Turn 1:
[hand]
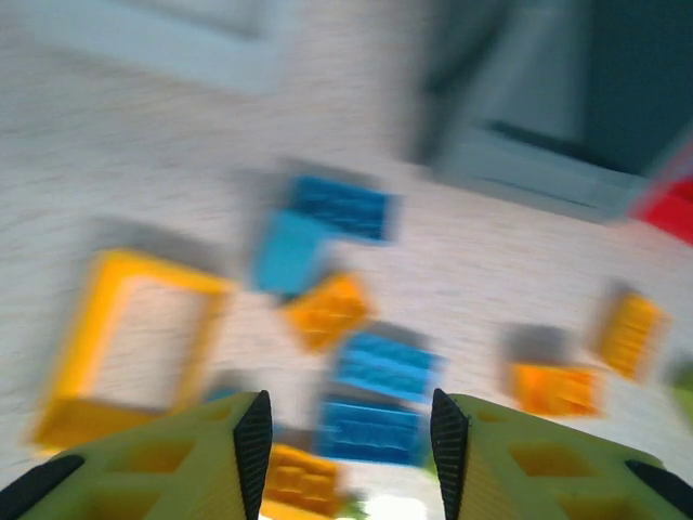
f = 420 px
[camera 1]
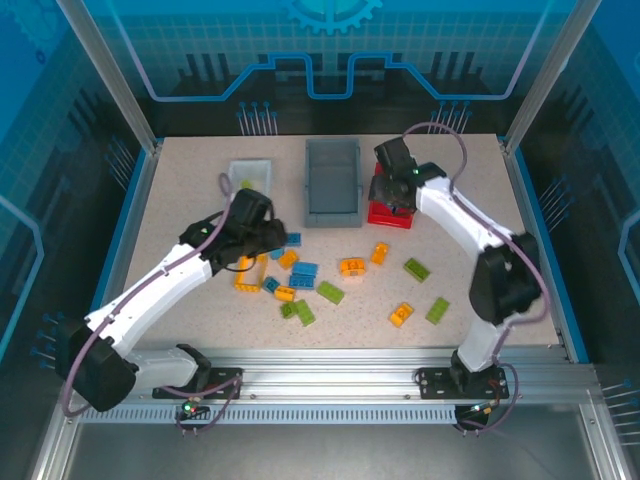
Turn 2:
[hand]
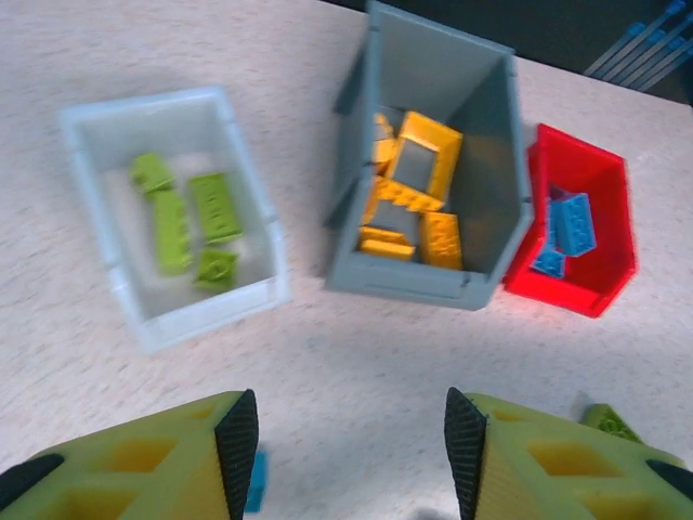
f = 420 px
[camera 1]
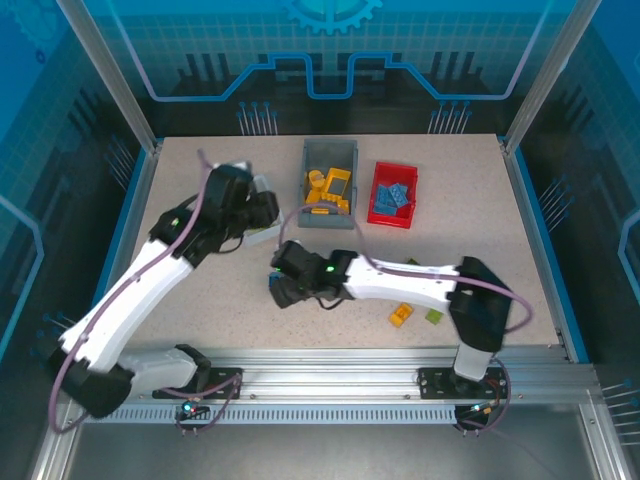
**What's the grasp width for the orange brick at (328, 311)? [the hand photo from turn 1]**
approx. 3.3 centimetres

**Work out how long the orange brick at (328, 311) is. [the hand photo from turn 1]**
approx. 4.7 centimetres

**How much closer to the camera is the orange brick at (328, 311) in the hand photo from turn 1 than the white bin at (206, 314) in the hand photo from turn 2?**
7.1 centimetres

